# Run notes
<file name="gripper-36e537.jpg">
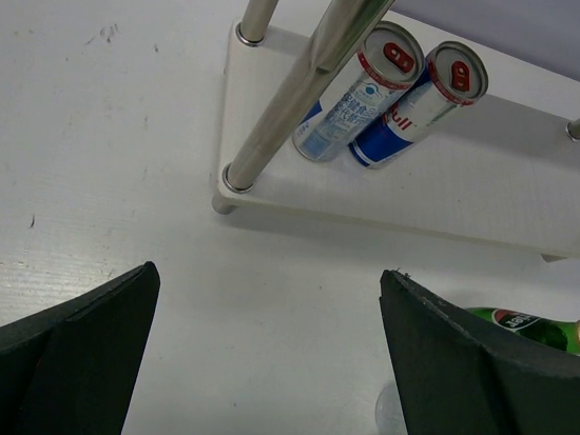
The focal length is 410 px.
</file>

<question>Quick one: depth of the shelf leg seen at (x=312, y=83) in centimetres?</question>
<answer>22.4</answer>
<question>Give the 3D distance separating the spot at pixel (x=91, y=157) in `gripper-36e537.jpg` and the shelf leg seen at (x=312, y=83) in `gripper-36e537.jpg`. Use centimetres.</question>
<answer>25.8</answer>
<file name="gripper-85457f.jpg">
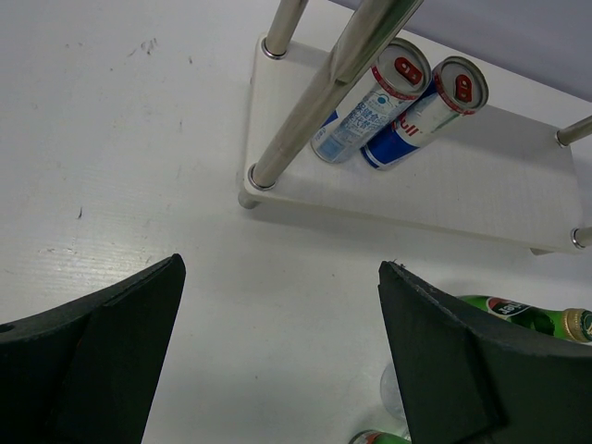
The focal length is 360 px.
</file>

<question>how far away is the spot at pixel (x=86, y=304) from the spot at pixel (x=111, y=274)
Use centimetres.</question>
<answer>28.4</answer>
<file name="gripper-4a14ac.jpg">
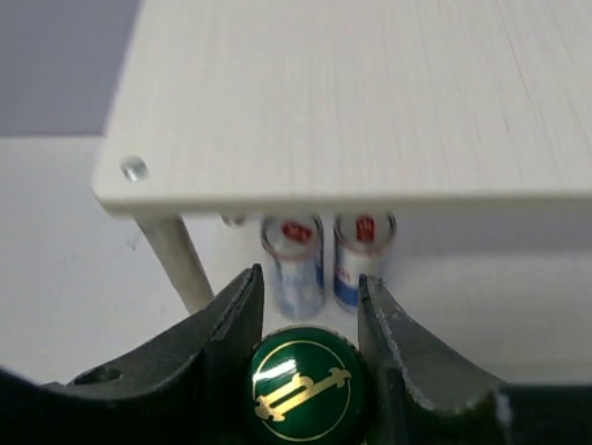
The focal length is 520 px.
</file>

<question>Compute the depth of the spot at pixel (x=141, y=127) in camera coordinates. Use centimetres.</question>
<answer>28.7</answer>
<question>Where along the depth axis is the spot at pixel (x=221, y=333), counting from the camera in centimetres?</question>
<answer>9.6</answer>
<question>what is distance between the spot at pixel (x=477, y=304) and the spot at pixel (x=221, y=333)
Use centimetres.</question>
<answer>47.2</answer>
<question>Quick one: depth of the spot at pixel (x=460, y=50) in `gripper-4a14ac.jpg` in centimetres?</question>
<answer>31.2</answer>
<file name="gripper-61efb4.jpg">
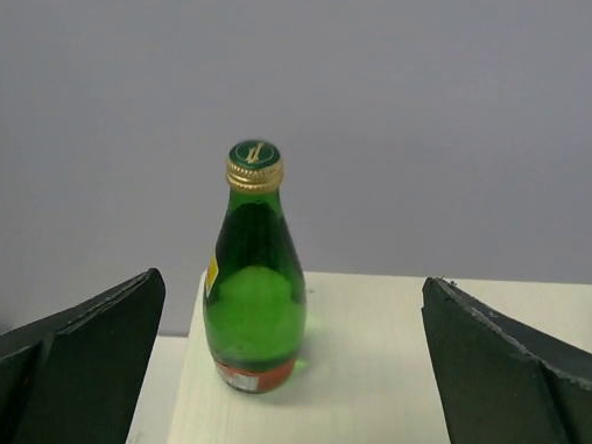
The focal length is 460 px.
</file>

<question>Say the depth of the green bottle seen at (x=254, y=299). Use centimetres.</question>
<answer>27.2</answer>
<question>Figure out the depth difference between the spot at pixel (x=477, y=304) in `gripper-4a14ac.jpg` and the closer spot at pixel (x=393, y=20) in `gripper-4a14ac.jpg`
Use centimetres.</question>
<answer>18.9</answer>
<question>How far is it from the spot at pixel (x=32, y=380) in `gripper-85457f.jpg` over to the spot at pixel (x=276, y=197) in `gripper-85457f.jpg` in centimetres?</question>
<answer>29.9</answer>
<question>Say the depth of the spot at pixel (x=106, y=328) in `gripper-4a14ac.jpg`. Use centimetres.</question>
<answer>59.4</answer>
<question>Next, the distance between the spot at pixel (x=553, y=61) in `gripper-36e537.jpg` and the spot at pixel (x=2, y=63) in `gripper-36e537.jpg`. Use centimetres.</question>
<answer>79.9</answer>
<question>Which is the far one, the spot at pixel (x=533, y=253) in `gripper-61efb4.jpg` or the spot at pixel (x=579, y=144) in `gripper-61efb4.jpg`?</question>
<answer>spot at pixel (x=533, y=253) in `gripper-61efb4.jpg`</answer>
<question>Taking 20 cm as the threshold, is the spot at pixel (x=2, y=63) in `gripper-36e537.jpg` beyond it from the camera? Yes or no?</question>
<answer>Yes</answer>
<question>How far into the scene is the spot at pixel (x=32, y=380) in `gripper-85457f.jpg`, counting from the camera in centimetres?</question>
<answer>6.6</answer>
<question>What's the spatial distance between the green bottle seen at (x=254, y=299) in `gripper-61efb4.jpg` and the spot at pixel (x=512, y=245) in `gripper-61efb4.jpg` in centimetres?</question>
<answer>48.9</answer>
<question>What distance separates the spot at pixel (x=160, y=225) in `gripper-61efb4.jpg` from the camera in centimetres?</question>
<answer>61.3</answer>
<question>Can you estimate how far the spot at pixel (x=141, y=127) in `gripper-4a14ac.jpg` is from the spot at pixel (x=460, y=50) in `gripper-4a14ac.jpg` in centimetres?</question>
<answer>19.6</answer>
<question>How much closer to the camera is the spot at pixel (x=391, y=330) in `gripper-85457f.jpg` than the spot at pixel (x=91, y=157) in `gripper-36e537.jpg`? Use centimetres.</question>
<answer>25.3</answer>
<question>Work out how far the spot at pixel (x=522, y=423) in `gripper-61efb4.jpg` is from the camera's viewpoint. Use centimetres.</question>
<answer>7.7</answer>
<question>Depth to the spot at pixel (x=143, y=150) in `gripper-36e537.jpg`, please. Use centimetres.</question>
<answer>40.7</answer>
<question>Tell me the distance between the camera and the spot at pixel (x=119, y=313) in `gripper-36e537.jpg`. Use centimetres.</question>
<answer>11.5</answer>
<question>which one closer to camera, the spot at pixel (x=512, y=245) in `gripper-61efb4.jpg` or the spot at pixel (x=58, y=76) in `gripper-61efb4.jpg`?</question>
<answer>spot at pixel (x=58, y=76) in `gripper-61efb4.jpg`</answer>
